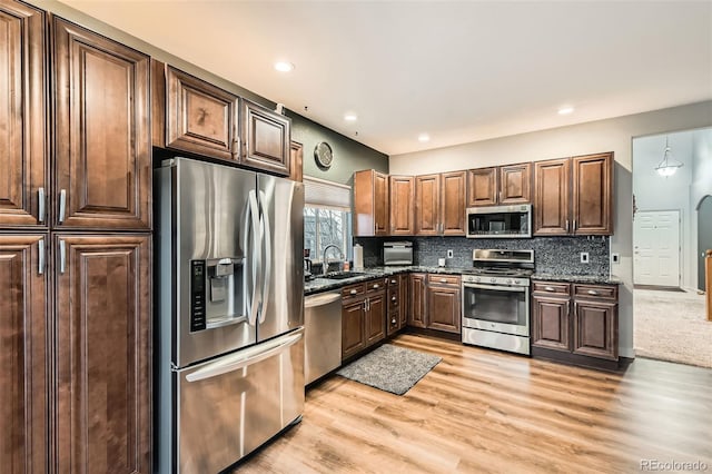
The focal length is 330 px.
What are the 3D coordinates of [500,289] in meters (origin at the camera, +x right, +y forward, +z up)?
(1.73, 4.01, -0.63)

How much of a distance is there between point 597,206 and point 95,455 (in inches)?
185

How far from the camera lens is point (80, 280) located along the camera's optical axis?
150cm

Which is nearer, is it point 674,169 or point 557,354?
point 557,354

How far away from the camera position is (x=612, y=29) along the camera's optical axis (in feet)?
7.27

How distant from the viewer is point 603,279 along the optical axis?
3584mm

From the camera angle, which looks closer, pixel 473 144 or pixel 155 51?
pixel 155 51

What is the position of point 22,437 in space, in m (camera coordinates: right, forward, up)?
(-1.34, 1.34, -0.80)

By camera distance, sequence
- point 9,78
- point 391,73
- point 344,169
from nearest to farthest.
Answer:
point 9,78
point 391,73
point 344,169

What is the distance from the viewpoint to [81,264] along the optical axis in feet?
4.94

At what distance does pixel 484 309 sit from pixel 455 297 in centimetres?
38

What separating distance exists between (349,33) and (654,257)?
10473 millimetres

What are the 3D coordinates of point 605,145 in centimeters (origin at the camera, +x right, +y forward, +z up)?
(294, 394, 108)

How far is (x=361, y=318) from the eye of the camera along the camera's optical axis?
3.69m

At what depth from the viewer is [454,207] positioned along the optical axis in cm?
469

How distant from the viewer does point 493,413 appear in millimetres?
2623

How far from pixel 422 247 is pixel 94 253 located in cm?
440

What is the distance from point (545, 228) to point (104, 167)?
4.29m

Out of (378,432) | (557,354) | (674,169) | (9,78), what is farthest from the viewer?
(674,169)

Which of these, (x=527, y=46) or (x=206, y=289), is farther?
(x=527, y=46)

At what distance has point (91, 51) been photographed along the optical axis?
154 cm

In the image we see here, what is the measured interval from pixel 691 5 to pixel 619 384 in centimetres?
302

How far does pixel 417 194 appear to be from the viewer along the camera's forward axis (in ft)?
16.3
